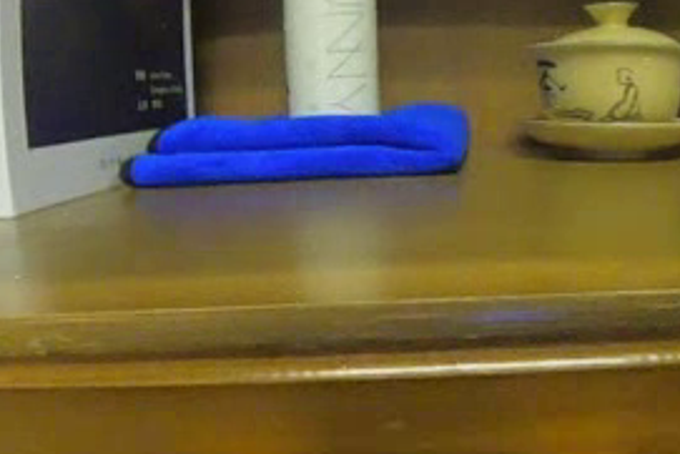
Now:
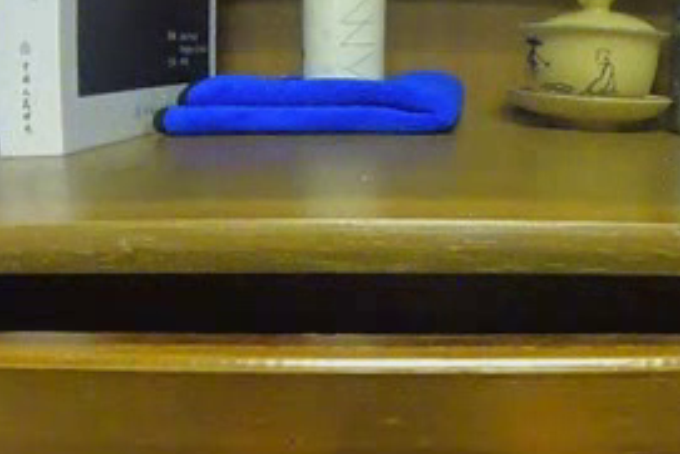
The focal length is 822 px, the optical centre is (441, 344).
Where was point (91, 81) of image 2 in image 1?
[42, 130]
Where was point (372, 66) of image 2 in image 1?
[365, 99]
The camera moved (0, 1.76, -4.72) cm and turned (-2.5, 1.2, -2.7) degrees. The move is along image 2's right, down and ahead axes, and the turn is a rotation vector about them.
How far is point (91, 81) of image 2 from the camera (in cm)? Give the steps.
Same point in image 1: (42, 130)
Lens distortion: too large to triangulate
Depth ~ 31.4 cm
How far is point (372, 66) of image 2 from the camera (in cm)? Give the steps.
Same point in image 1: (365, 99)
Lens distortion: too large to triangulate
Depth ~ 40.6 cm
